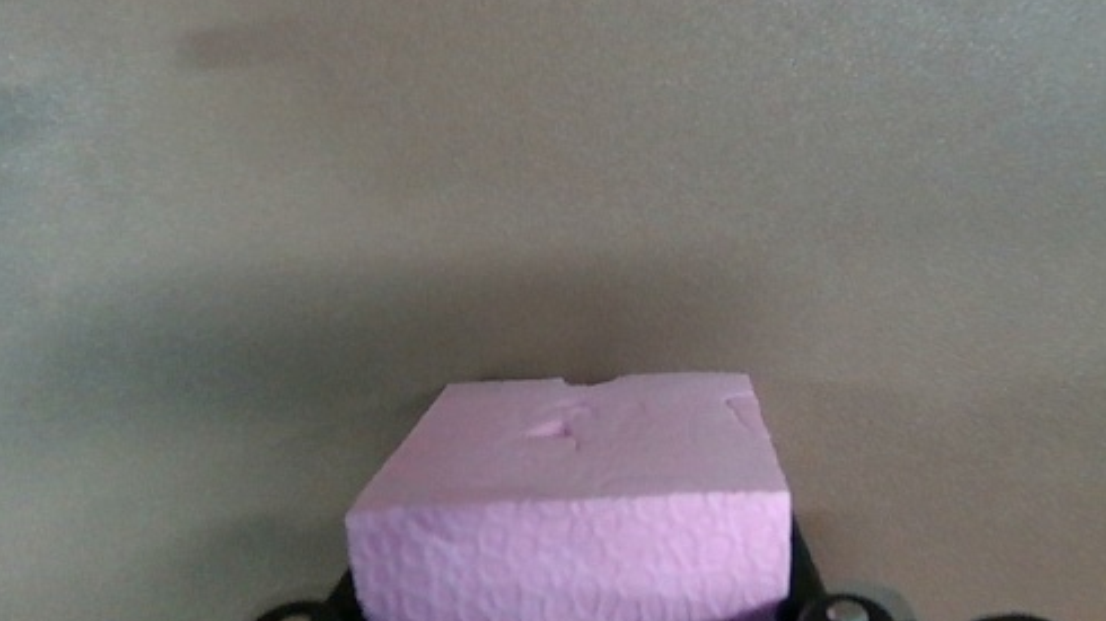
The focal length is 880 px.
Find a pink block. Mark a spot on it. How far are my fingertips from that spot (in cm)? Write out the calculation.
Where the fingertips would meet: at (593, 524), depth: about 16.4 cm
Pink block: at (572, 552), depth: about 11.5 cm
Forward = object depth - fingertip depth = 11.5 - 16.4 = -4.9 cm
Right of the fingertips: about 0.0 cm
Down from the fingertips: about -1.4 cm
Total distance = sqrt(forward^2 + right^2 + down^2) = sqrt((-4.9)^2 + 0.0^2 + (-1.4)^2) = 5.1 cm
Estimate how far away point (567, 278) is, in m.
0.175
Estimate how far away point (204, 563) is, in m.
0.187
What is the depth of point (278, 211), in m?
0.177
